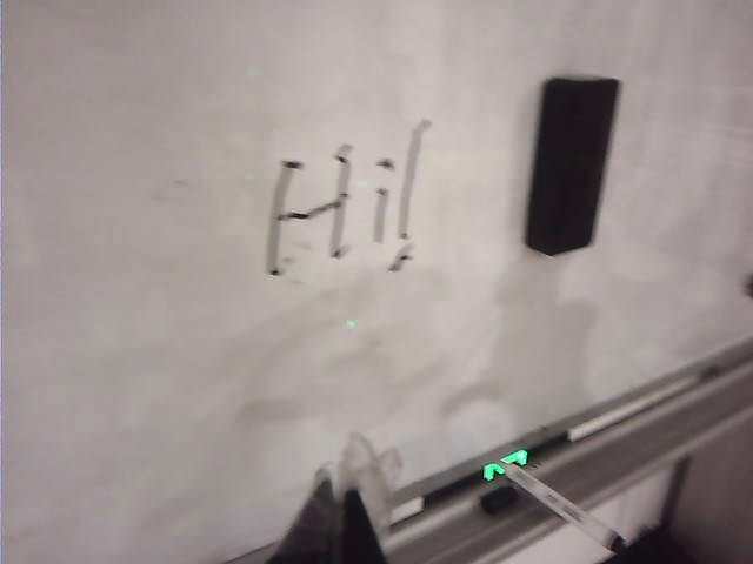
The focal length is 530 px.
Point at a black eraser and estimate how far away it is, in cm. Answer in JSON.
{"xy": [577, 116], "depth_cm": 36.3}
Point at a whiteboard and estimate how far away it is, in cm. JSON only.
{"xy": [184, 382], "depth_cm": 31.1}
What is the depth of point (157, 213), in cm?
26.7
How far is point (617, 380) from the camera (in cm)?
58.3
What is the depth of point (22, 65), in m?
0.218
